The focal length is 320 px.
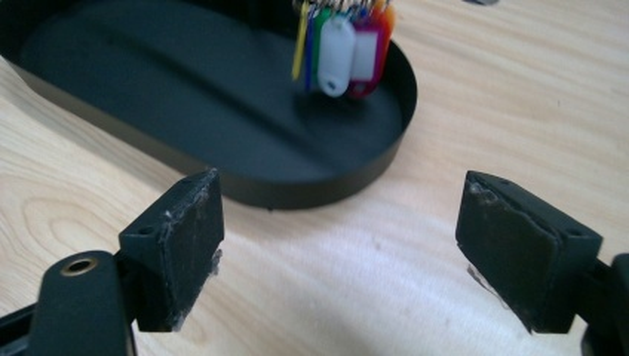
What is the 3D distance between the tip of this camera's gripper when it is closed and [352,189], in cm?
6.6

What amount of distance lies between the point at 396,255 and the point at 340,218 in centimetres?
3.5

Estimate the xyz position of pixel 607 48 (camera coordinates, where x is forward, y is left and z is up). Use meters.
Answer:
(0.284, -0.260, 0.115)

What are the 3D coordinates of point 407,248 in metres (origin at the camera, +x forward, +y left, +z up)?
(0.169, -0.049, -0.037)

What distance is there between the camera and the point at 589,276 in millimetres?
64

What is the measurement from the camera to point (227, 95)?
0.220 metres

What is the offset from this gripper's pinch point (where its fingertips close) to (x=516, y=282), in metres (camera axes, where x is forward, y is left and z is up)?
(-0.038, -0.038, -0.018)

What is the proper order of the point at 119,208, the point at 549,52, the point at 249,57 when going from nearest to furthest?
the point at 119,208
the point at 249,57
the point at 549,52

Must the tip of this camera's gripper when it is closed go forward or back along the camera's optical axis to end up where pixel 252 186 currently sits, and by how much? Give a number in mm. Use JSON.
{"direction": "forward", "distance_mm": 44}

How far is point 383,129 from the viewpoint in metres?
0.211

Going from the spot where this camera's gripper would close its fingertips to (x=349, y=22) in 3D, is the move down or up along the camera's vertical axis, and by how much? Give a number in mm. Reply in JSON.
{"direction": "up", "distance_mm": 89}

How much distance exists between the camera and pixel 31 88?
210mm

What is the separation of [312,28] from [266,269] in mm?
130

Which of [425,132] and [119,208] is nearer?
[119,208]

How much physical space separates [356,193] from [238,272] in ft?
0.253

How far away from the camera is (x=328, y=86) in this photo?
192 mm

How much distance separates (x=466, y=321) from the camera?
0.493 feet

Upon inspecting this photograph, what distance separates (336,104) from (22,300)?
0.640ft

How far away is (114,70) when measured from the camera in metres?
0.228

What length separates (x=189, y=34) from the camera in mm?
254

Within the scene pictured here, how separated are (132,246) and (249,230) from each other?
0.106 metres

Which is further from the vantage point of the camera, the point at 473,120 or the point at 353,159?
the point at 473,120

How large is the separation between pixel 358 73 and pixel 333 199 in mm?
75

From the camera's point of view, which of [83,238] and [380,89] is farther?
[380,89]

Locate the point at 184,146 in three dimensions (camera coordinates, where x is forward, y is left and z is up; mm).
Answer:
(195, 78, 19)

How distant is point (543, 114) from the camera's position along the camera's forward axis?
232 mm

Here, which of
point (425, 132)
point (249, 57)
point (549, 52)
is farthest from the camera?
point (549, 52)
